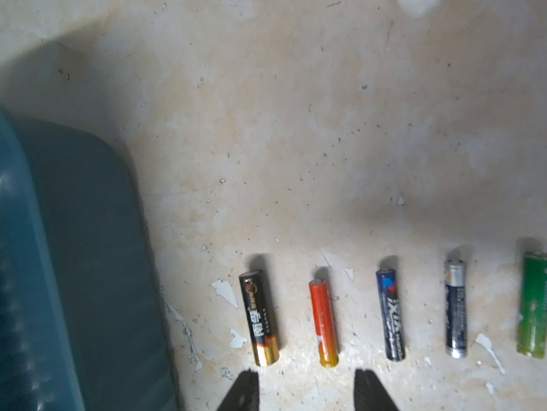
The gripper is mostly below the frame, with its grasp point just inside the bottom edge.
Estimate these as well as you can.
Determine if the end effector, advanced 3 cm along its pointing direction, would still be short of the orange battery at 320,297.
Yep.
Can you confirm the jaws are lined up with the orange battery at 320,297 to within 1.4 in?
Yep.
